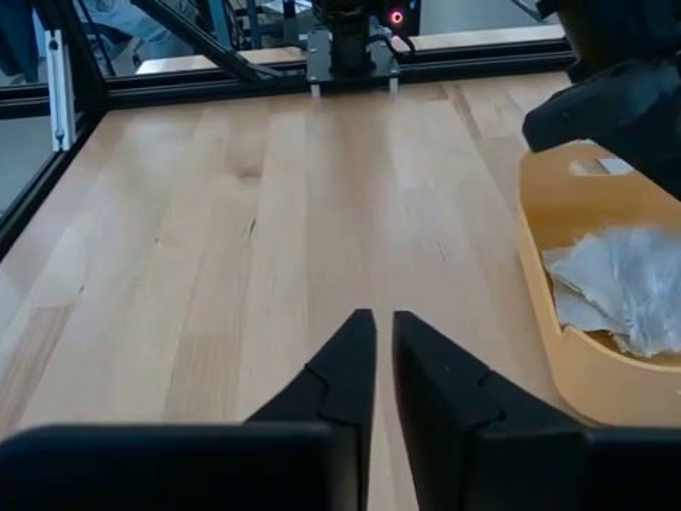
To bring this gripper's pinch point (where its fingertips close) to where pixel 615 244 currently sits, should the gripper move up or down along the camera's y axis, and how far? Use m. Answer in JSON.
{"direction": "up", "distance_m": 0.026}

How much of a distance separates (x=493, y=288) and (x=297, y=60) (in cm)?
52.3

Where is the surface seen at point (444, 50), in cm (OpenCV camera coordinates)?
(15.4, -30.2, 67.3)

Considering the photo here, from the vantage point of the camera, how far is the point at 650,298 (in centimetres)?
31.6

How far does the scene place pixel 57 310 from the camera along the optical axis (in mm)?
369

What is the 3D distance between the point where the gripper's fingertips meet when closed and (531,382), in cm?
22.4

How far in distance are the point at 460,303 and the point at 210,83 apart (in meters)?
0.491

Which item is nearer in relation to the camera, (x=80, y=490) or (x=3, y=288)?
(x=80, y=490)

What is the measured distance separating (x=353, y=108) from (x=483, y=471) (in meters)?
0.581

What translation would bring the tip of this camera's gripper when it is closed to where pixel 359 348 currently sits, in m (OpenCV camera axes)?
(-0.008, -0.001, -0.026)

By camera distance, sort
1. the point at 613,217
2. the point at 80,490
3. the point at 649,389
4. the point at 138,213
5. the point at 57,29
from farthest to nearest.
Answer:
the point at 57,29
the point at 138,213
the point at 613,217
the point at 649,389
the point at 80,490

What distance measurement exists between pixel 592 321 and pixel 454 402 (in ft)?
0.943

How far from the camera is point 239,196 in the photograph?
1.533 ft

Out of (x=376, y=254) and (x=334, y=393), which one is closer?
(x=334, y=393)

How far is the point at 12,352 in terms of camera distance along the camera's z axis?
0.341 m

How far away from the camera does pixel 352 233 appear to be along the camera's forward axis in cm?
41.4

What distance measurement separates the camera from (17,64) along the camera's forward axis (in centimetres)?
217.4

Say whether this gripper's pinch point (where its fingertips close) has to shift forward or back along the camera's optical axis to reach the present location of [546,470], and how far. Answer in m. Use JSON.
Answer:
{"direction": "back", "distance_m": 0.066}

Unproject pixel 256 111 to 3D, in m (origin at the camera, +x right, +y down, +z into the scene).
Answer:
(-0.111, -0.190, 0.608)

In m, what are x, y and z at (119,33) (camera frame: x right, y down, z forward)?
(-0.988, -0.995, 2.052)

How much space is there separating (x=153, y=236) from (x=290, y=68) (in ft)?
1.150

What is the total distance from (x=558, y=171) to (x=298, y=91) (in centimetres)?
40.2

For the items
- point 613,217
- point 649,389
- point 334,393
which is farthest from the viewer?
point 613,217

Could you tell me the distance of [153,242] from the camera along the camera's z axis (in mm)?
425

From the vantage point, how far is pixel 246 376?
0.312 metres

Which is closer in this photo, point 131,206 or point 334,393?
point 334,393

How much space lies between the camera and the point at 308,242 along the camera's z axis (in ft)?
1.344
